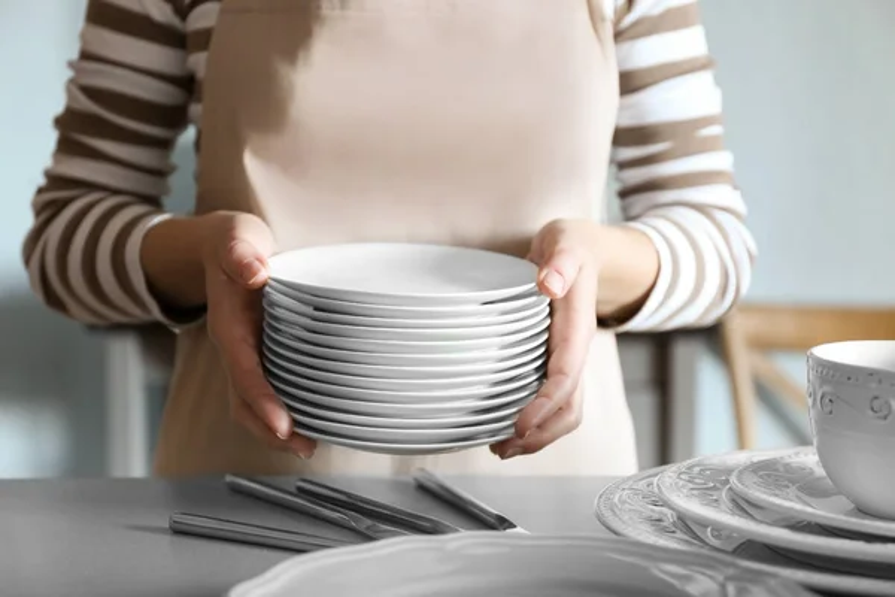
Work out how far the cutlery near (249, 533) is from the camera's viewpoint. Measure in centimeters. Format: JSON
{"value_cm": 107}

From end to end, how long is the top white plate near (410, 309)? Measure in centimeters. Format: JSON
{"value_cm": 19}

